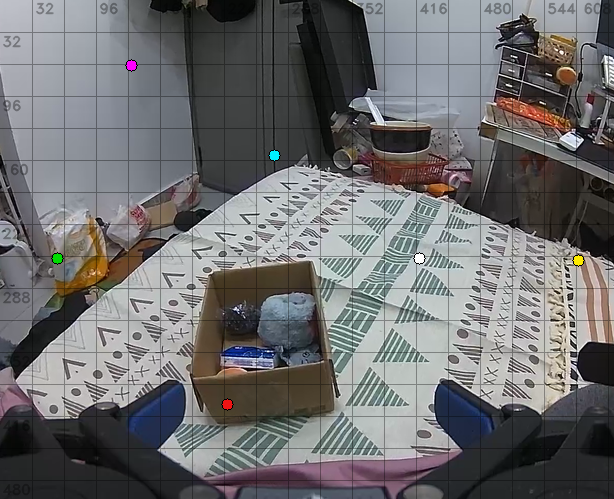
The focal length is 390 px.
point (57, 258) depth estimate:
1185 millimeters
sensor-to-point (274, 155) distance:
1675 millimeters
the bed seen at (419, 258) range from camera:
690 millimeters
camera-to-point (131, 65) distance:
1367 millimeters
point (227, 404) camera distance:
396 millimeters
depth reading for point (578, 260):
687 millimeters
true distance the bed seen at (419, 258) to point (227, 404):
447 millimeters
